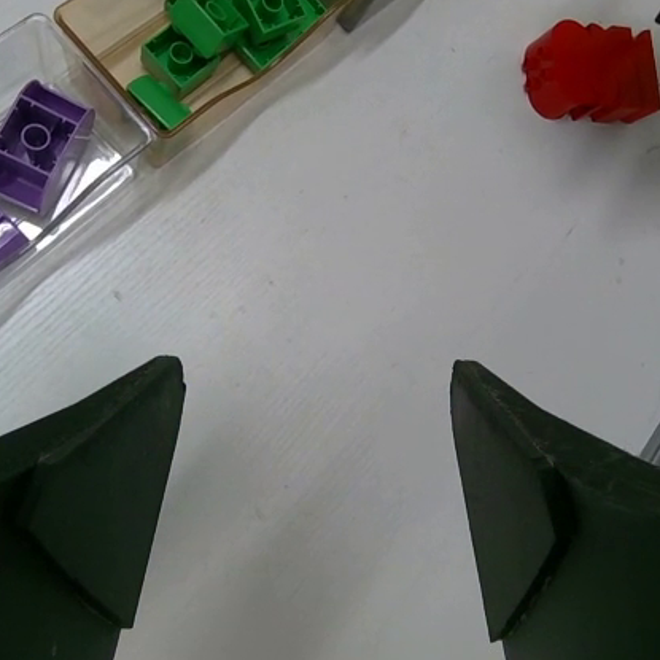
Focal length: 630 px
If the green brick at (201, 11) were slid to the purple lego at (38, 145), which way would it move in the image, down or up?
A) up
B) down

B)

Image-frame direction for moving the green lego at (169, 58) into line with the gripper: left or right?
A) left
B) right

B)

The purple lego at (38, 145) is the target. Which way does the green lego at (169, 58) have to move in the image to reach it, right or left?
A) right
B) left

B)

The gripper won't move. Which way, right or left in this image, does the green brick at (201, 11) have to travel to get in line with it?
A) right
B) left

A)

